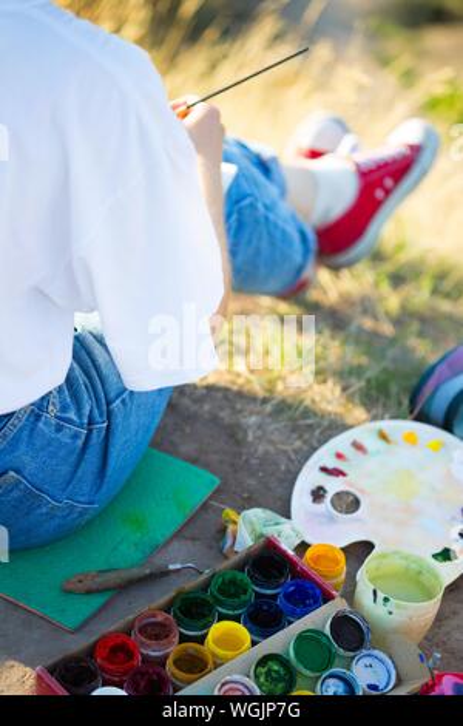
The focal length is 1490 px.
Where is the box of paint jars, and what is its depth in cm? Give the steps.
Pixel: (233, 640)
Opposite edges: (39, 668), (415, 649)
Size in the image = √((415 - 39)² + (668 - 649)²) = 376 px
Actual size ≈ 29.9 cm
Distance from the camera = focal length × actual size / size in the image = 1490 × 29.9 / 376 = 118.5 cm
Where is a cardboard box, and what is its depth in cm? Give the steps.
Pixel: (277, 643)
Opposite edges: (36, 671), (415, 646)
Size in the image = √((415 - 36)² + (671 - 646)²) = 380 px
Actual size ≈ 29.9 cm
Distance from the camera = focal length × actual size / size in the image = 1490 × 29.9 / 380 = 117.2 cm
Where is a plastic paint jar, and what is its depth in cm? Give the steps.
Pixel: (398, 593)
Opposite edges: (371, 555), (426, 632)
Size in the image = √((426 - 371)² + (632 - 555)²) = 95 px
Actual size ≈ 8.2 cm
Distance from the camera = focal length × actual size / size in the image = 1490 × 8.2 / 95 = 128.6 cm
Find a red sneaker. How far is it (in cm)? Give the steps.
Pixel: (378, 192)
Opposite edges: (327, 264), (428, 124)
Size in the image = √((428 - 327)² + (264 - 124)²) = 173 px
Actual size ≈ 22.1 cm
Distance from the camera = focal length × actual size / size in the image = 1490 × 22.1 / 173 = 190.3 cm
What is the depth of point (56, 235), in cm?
105.8
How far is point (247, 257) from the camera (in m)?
1.650
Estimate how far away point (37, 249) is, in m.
1.061
